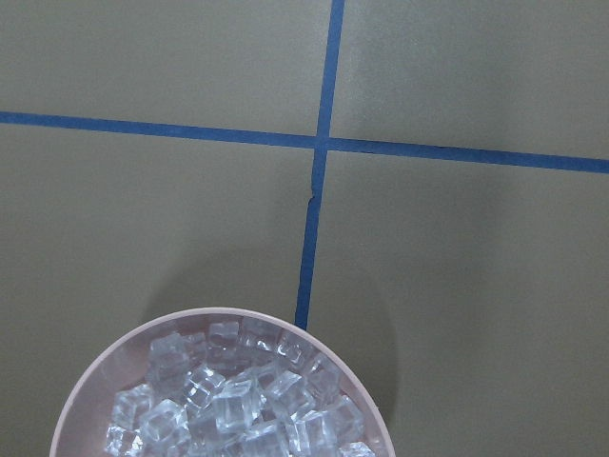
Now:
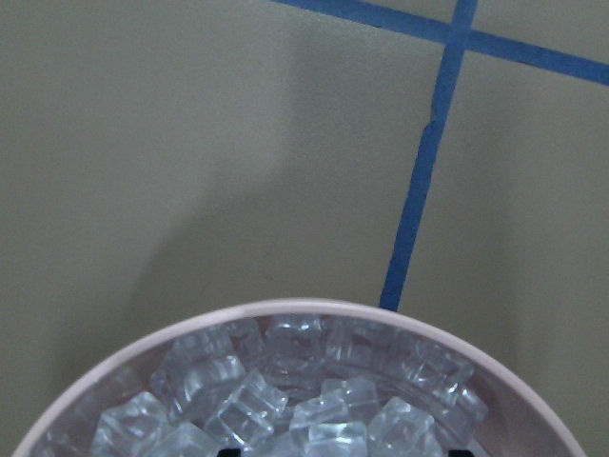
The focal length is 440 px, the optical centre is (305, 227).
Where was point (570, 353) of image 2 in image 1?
[431, 340]
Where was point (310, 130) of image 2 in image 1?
[238, 213]
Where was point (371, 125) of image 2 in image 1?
[275, 204]
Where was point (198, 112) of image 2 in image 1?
[170, 211]
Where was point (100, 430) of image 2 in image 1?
[116, 407]
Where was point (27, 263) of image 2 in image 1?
[76, 317]
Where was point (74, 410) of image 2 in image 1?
[96, 384]
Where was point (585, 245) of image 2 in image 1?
[428, 263]
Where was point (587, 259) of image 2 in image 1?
[431, 273]
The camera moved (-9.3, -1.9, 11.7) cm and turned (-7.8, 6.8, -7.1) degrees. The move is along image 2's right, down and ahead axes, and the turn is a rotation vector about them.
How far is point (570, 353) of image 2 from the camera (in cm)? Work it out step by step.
In image 1: (431, 340)
Lens distortion: small
Corrected for the turn = (431, 340) rotated by (7.8, -6.8, 7.1) degrees = (363, 287)
Disparity in x = 363 - 570 = -207 px
Pixels from centre = 363 - 305 = 58 px
Depth = (focal length * move right - pixels from centre * move ahead) / disparity = (440 * (-9.3) - 58 * 11.7) / (-207) = (-4092 - 678.6) / (-207) = -4770.6 / (-207) = 23.0 cm
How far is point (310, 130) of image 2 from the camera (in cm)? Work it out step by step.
In image 1: (238, 213)
Lens distortion: small
Corrected for the turn = (238, 213) rotated by (7.8, -6.8, 7.1) degrees = (188, 139)
Disparity in x = 188 - 310 = -122 px
Pixels from centre = 188 - 305 = -117 px
Depth = (focal length * move right - pixels from centre * move ahead) / disparity = (440 * (-9.3) - (-117) * 11.7) / (-122) = (-4092 - (-1368.9)) / (-122) = -2723.1 / (-122) = 22.3 cm
